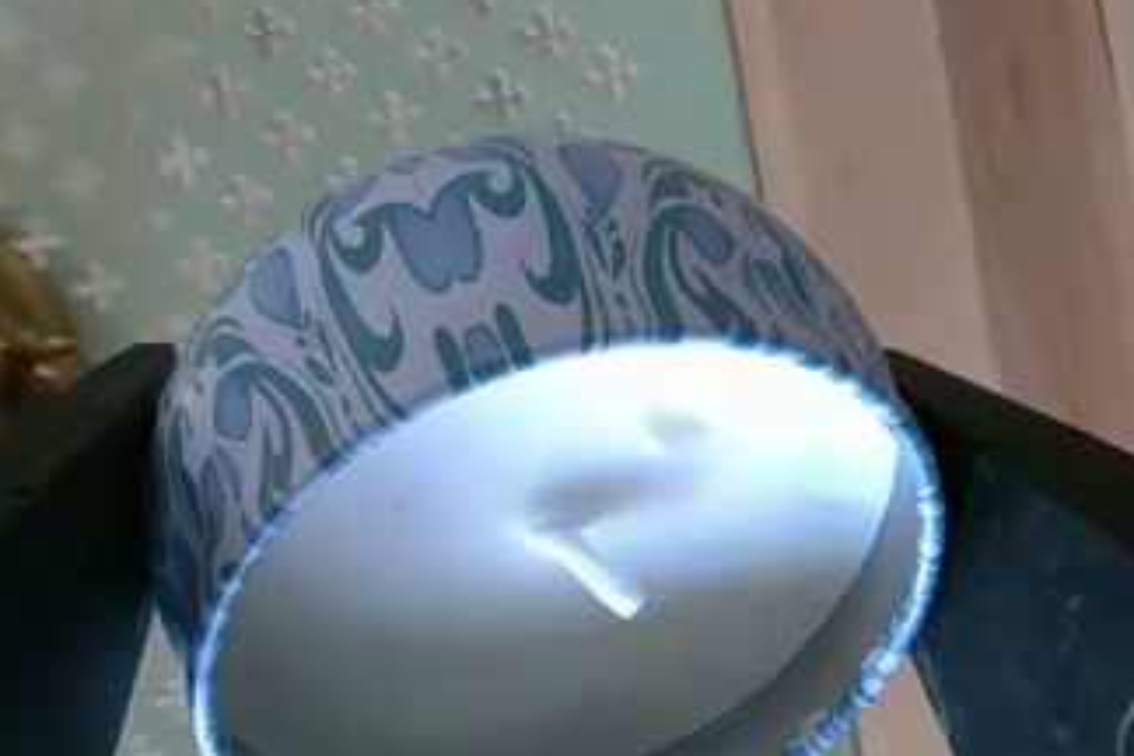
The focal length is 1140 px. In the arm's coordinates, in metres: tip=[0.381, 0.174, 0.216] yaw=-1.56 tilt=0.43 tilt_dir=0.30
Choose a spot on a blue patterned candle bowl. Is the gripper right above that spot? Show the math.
Blue patterned candle bowl: at (547, 498)
Spot straight below the gripper: (525, 424)
Gap right in the image ≈ 0.003 m
Gap up in the image ≈ -0.003 m
Image right, in the arm's axes = (cos(yaw), sin(yaw)) = (cos(-1.56), sin(-1.56)) = (0.011, -1.000)
Image up, in the arm's axes = (-sin(yaw), cos(yaw)) = (1.000, 0.011)
Move = gap right × image right + gap up × image up = 0.003 × (0.011, -1.000) + (-0.003) × (1.000, 0.011) = (-0.003, -0.003) m
New position = tip + move = (0.381, 0.174) + (-0.003, -0.003) = (0.378, 0.171) m
Length of the move = √((-0.003)² + (-0.003)²) = 0.004 m
Lined up (within 0.02 m)? 0.004 < 0.02, so yes
